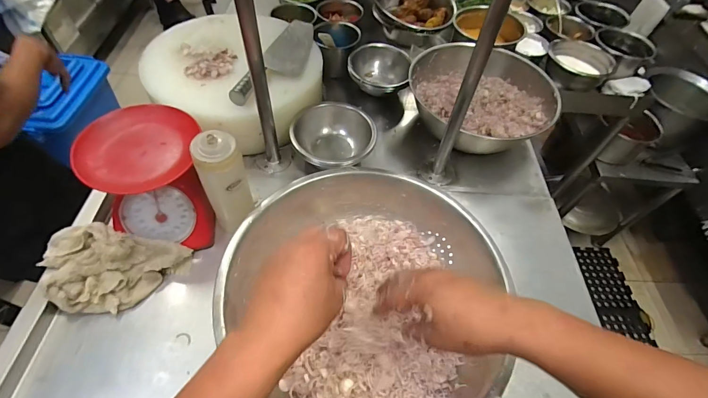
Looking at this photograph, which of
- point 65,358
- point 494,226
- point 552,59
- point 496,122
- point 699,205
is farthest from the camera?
point 699,205

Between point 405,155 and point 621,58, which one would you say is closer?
point 405,155

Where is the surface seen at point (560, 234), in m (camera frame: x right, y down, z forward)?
(0.377, 0.065, 0.641)

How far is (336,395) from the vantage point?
41.7 cm

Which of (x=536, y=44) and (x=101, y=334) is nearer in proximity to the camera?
(x=101, y=334)

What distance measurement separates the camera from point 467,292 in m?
0.307

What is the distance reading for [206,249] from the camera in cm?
57.7

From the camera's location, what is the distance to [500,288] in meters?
0.476

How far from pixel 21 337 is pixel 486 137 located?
0.797 meters

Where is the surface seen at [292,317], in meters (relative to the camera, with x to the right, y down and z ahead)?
(-0.047, 0.091, 0.268)

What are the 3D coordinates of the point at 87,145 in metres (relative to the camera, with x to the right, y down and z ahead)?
(-0.362, -0.073, 0.478)

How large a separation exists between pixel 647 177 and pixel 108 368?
158.6 centimetres

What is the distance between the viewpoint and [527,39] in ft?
3.275

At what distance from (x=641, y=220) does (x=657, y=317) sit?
42.5cm

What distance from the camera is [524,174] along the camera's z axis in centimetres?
74.1

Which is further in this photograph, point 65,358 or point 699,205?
point 699,205

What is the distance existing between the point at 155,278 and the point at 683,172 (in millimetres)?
1673

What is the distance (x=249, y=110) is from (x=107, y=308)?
0.384 meters

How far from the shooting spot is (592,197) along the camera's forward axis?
145.9 cm

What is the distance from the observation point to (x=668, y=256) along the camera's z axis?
158.4 centimetres

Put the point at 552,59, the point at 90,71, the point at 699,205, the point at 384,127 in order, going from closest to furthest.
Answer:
1. the point at 384,127
2. the point at 552,59
3. the point at 699,205
4. the point at 90,71

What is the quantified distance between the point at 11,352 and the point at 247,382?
42.2 centimetres

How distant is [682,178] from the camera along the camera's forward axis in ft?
3.966
